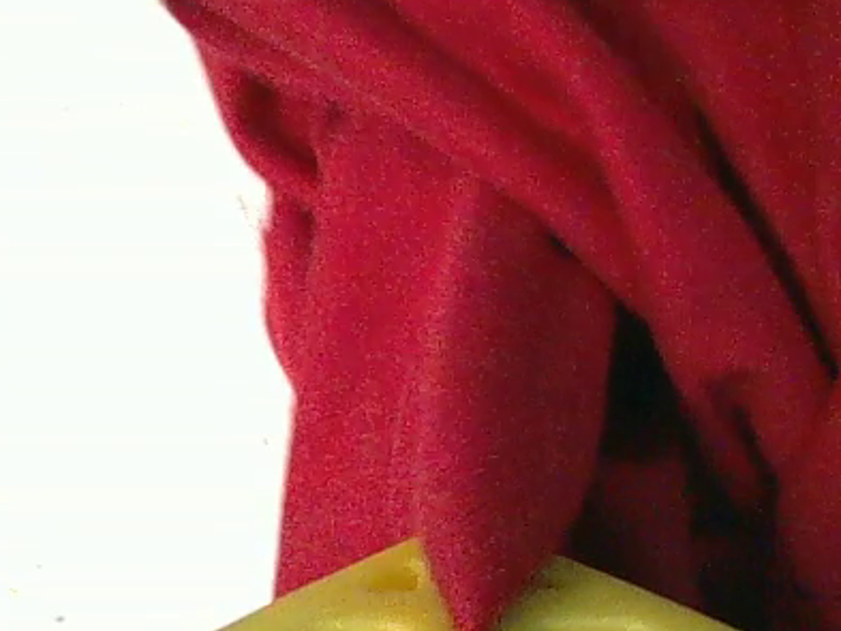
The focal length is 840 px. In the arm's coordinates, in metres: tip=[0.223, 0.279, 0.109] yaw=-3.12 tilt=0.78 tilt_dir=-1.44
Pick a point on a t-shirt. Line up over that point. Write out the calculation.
T-shirt: at (454, 328)
Spot straight below the gripper: (515, 566)
Offset right in the picture ≈ 0.000 m
Offset up in the picture ≈ 0.027 m
Picture right, in the arm's axes = (cos(yaw), sin(yaw)) = (cos(-3.12), sin(-3.12)) = (-1.000, -0.022)
Picture up, in the arm's axes = (-sin(yaw), cos(yaw)) = (0.022, -1.000)
Move = offset right · picture right + offset up · picture up = 0.000 · (-1.000, -0.022) + 0.027 · (0.022, -1.000) = (0.001, -0.027) m
Target = tip + move = (0.223, 0.279) + (0.001, -0.027) = (0.224, 0.252) m
Length of the move = √(0.001² + (-0.027)²) = 0.027 m
Lined up before moving (within 0.02 m)? 0.027 ≥ 0.02, so no
